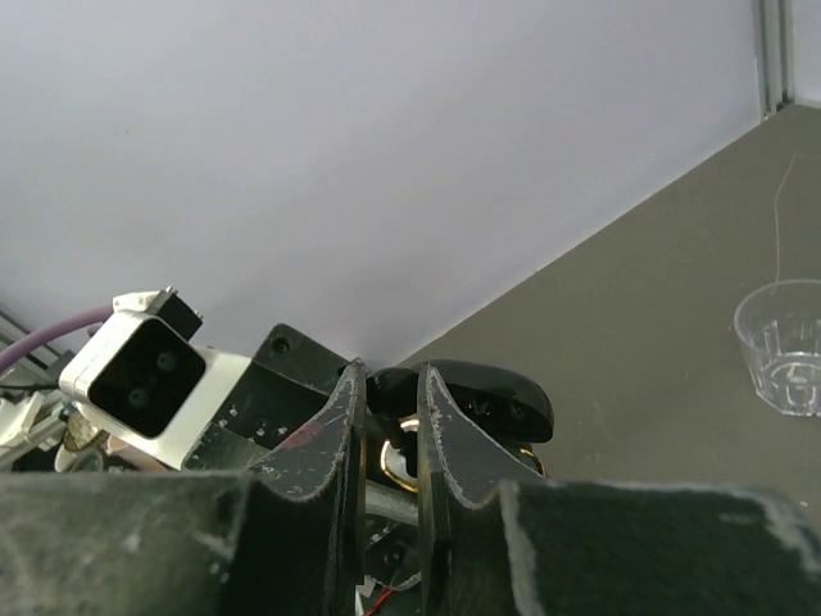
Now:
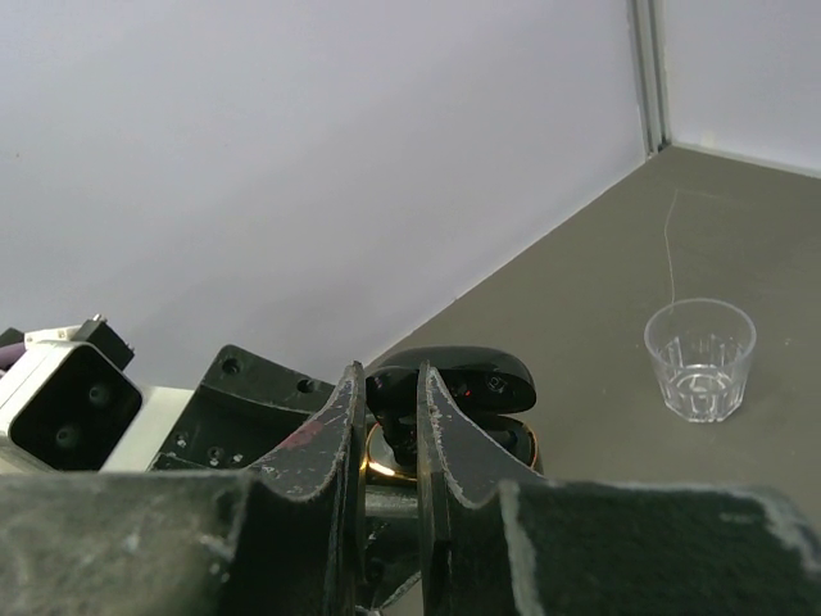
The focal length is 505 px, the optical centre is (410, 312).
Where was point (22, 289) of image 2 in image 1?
[131, 254]
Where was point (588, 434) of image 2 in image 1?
[665, 419]
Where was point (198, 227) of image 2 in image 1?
[282, 198]
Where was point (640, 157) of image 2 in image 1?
[755, 117]
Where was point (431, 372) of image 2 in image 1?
on the gripper
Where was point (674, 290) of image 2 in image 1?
[779, 269]
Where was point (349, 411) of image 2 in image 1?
on the gripper
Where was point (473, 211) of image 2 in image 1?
[557, 180]
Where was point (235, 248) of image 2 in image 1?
[316, 217]
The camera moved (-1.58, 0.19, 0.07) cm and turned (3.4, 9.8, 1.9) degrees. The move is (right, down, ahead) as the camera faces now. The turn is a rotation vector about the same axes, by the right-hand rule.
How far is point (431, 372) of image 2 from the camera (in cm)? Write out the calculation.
Match in image 1: it moves with the camera, so can't triangulate
Estimated depth ≈ 13.5 cm
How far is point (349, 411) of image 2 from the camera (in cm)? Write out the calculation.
Match in image 1: it moves with the camera, so can't triangulate
Estimated depth ≈ 10.8 cm
